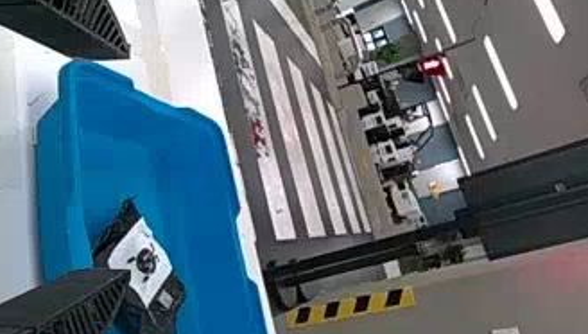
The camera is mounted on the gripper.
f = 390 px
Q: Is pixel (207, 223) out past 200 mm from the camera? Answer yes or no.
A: Yes
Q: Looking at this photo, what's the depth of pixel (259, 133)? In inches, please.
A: 120.5
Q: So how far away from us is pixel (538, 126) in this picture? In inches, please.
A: 207.5
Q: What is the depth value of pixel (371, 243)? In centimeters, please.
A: 162.3
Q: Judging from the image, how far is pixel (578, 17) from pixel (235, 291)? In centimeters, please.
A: 430.3
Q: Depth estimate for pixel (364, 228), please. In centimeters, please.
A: 599.7
